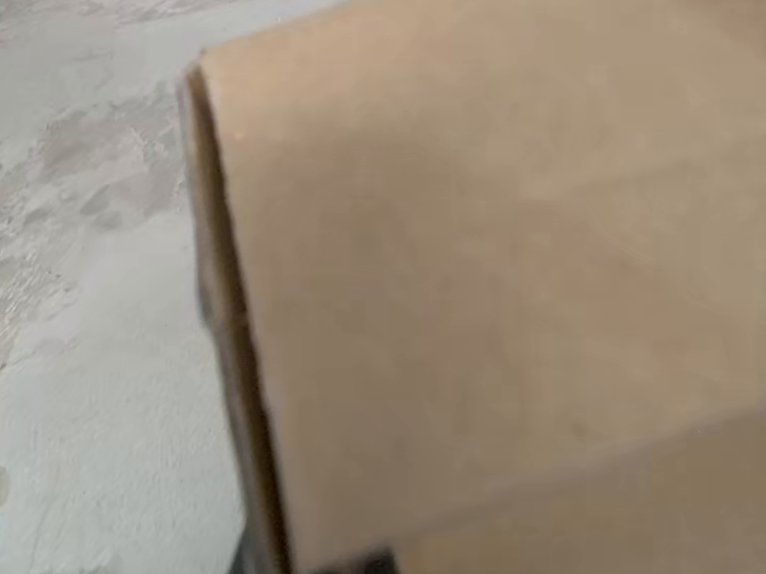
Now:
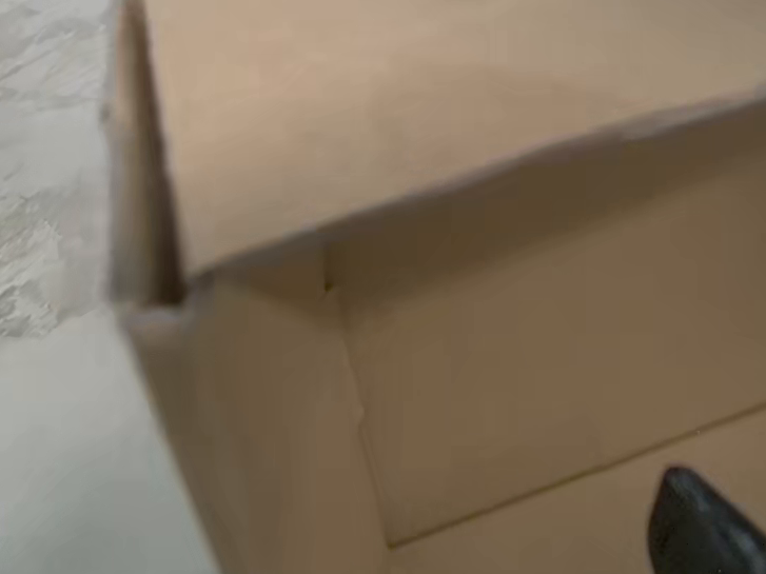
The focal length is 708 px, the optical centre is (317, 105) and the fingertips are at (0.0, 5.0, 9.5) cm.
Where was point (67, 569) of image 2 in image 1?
[158, 416]
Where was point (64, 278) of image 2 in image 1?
[149, 180]
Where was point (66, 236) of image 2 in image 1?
[150, 141]
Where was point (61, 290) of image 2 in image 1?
[147, 190]
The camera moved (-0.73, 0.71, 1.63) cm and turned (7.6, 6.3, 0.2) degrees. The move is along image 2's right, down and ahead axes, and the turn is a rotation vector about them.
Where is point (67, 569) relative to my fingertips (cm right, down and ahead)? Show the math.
In image 1: (158, 416)
Lens distortion: small, but non-square pixels can throw off triangulation
Estimated depth ≈ 18.1 cm
Right of the camera ≈ -6.4 cm
Down from the camera ≈ 11.1 cm
From the fingertips = (right, down, depth) - fingertips = (-6.4, 11.1, 18.1) - (0.0, 5.0, 9.5) = (-6.4, 6.1, 8.6) cm
Between the fingers? no
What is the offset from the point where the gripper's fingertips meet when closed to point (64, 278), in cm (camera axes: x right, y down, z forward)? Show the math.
In image 1: (149, 180)
Lens distortion: small
Corrected for the turn = (149, 180) rotated by (-7.6, -6.3, -0.2) degrees = (59, 282)
Parallax in x = 59 - 64 = -5 px, too small to triangulate
Estimated depth ≈ 26.2 cm
Right of the camera ≈ -9.3 cm
Down from the camera ≈ 6.0 cm
From the fingertips = (right, down, depth) - fingertips = (-9.3, 6.0, 26.2) - (0.0, 5.0, 9.5) = (-9.3, 1.0, 16.7) cm
Between the fingers? no
